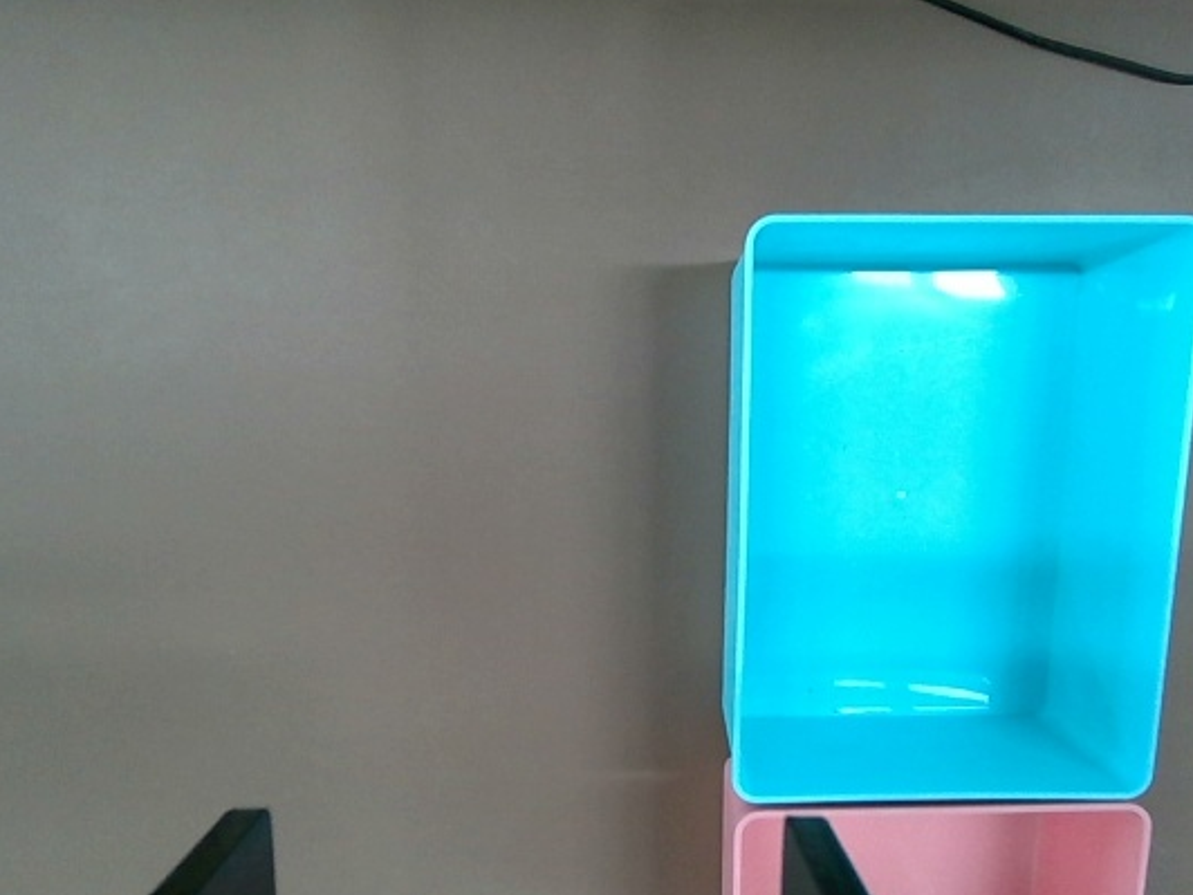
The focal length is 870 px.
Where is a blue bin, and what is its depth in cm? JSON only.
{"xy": [963, 391], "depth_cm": 55.3}
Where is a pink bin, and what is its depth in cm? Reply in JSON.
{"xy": [1039, 884], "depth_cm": 59.9}
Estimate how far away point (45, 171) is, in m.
0.528
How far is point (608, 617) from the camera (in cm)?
57.5
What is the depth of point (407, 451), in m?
0.557
